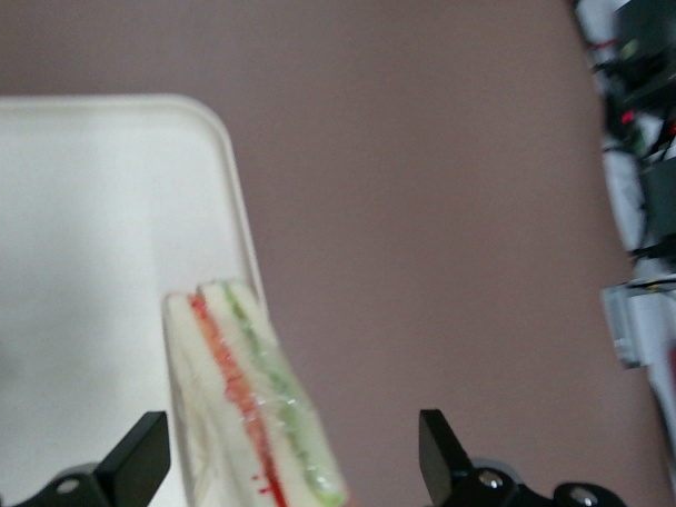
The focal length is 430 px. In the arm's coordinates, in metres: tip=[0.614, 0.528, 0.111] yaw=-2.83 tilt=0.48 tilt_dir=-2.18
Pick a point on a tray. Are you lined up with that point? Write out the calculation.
Tray: at (77, 222)
Going straight down, the gripper lands at: (259, 394)
Gap right in the image ~ -0.092 m
Gap up in the image ~ 0.093 m
Image right, in the arm's axes = (cos(yaw), sin(yaw)) = (cos(-2.83), sin(-2.83)) = (-0.952, -0.307)
Image up, in the arm's axes = (-sin(yaw), cos(yaw)) = (0.307, -0.952)
Move = gap right * image right + gap up * image up = -0.092 * (-0.952, -0.307) + 0.093 * (0.307, -0.952) = (0.116, -0.060) m
Goal = tip + move = (0.614, 0.528) + (0.116, -0.060) = (0.730, 0.468) m
Distance to move = sqrt(0.116**2 + (-0.060)**2) = 0.131 m
Lined up (within 0.02 m)? 0.131 >= 0.02, so no
